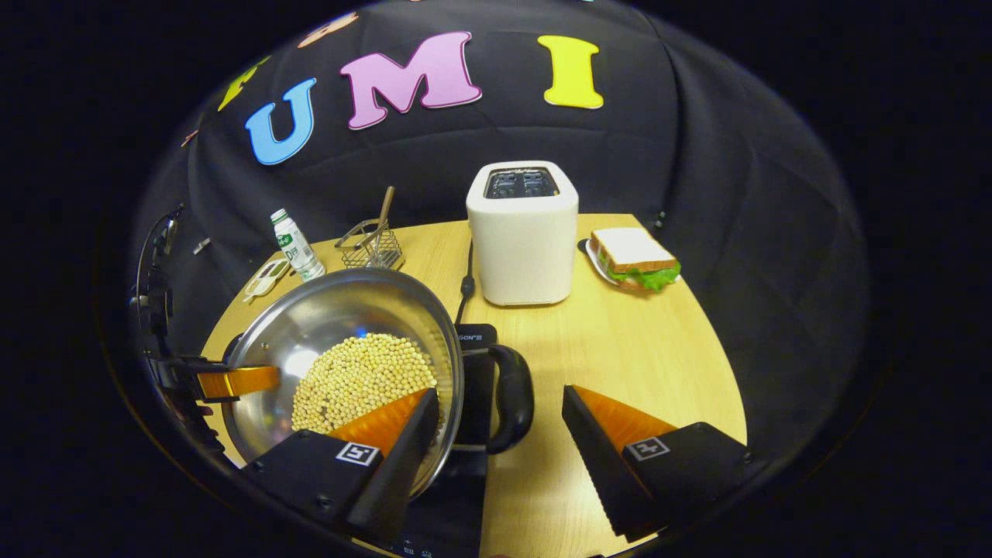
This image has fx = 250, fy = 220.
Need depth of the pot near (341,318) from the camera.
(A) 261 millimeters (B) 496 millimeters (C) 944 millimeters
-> A
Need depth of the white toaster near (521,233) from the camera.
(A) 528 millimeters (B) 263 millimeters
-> B
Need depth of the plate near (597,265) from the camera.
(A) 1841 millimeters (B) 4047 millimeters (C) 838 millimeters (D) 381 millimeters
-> D
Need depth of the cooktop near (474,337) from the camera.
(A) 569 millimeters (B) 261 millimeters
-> B
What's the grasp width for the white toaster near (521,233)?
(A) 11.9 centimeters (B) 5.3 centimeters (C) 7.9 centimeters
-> A
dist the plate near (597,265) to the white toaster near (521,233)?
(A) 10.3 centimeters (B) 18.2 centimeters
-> B
